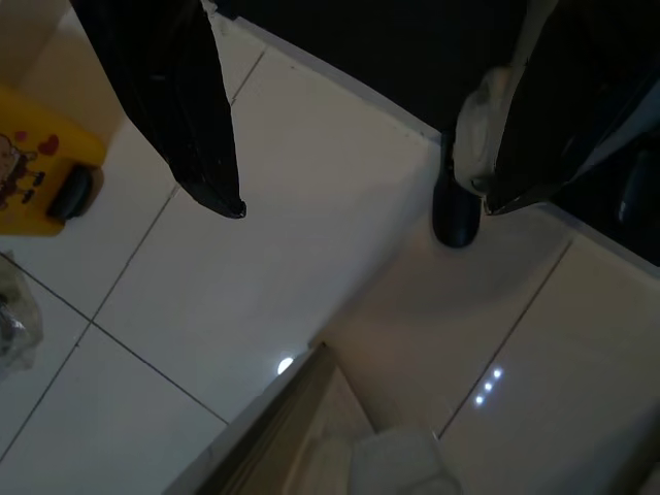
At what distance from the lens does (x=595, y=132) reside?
0.07 m

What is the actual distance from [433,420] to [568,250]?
35.7cm

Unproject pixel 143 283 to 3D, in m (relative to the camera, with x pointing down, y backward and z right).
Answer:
(0.052, -0.740, -0.338)

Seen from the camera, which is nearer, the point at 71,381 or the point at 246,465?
the point at 246,465

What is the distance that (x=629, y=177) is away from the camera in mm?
655

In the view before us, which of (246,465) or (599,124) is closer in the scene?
(599,124)

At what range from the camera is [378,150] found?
0.70 metres

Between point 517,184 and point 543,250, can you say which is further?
point 543,250

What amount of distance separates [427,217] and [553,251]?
0.693 ft

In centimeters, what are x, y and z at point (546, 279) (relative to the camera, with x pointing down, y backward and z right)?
(4.2, -66.7, 35.4)

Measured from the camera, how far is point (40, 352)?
76.3 centimetres

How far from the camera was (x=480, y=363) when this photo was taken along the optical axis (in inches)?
26.54

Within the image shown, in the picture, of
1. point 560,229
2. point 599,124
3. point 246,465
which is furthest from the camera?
point 560,229

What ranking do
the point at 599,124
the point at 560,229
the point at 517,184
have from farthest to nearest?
the point at 560,229, the point at 517,184, the point at 599,124

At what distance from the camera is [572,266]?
664mm

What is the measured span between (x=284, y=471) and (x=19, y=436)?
0.77 m

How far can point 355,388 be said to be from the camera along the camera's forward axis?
2.263 ft

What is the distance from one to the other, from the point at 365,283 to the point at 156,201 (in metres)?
0.40

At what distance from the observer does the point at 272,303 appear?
711mm

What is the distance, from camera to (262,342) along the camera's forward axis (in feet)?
2.33

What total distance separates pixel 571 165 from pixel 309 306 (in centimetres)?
63.7

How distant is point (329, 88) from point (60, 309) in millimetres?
642

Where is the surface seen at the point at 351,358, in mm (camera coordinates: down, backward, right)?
(176, -692, 35)
